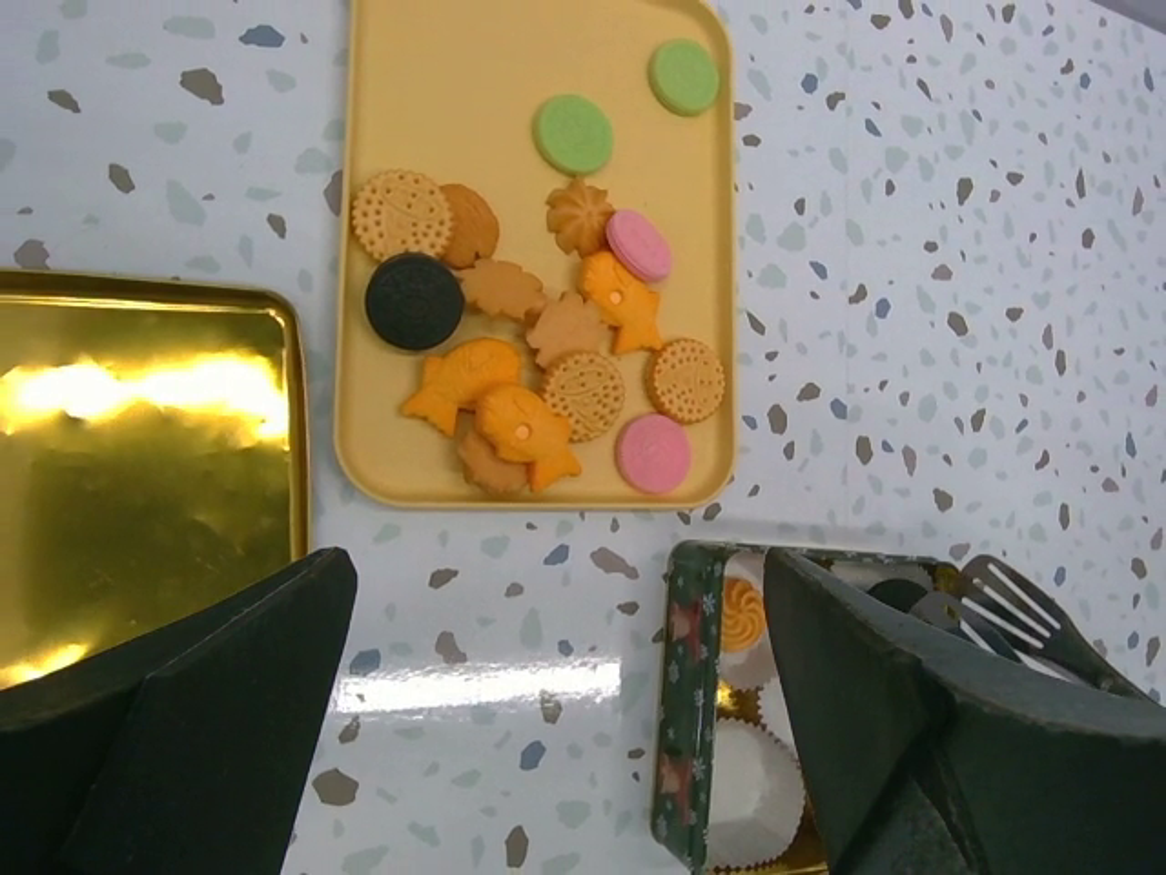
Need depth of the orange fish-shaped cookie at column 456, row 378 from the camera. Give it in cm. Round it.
Maybe 35 centimetres.
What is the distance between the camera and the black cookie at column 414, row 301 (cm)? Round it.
34 centimetres.
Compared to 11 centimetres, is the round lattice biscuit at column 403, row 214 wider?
nope
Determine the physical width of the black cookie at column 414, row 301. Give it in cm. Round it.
4 centimetres, roughly.
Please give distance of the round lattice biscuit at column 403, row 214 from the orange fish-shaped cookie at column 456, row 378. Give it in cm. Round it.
I get 8 centimetres.
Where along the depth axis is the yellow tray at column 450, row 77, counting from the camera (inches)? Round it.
That's 15 inches.
